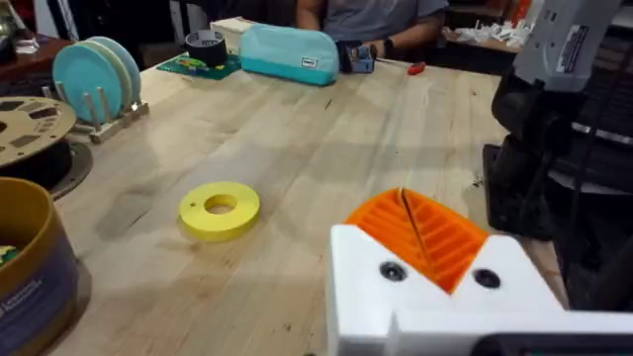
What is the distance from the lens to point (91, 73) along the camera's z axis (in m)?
0.54

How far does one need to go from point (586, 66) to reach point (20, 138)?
2.004 feet

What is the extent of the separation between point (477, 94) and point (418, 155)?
1.064 feet

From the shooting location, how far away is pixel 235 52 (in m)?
0.90

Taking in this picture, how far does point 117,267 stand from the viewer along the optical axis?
13.88 inches

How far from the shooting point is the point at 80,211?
1.366 ft

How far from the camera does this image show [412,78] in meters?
0.83

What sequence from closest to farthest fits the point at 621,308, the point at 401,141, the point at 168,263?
the point at 621,308 → the point at 168,263 → the point at 401,141

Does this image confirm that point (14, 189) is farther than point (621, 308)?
Yes

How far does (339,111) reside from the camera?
2.199ft

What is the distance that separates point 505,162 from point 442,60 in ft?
4.19

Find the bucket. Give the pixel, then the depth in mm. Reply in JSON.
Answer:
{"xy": [30, 267], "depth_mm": 242}

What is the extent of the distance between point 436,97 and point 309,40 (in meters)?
0.29

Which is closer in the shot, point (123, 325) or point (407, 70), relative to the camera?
point (123, 325)

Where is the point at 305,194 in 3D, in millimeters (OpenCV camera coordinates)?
(-11, 16, 462)

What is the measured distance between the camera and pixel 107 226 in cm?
39.7

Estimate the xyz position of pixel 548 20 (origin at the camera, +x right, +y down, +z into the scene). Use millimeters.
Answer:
(232, -159, 355)

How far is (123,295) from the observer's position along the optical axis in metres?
0.33
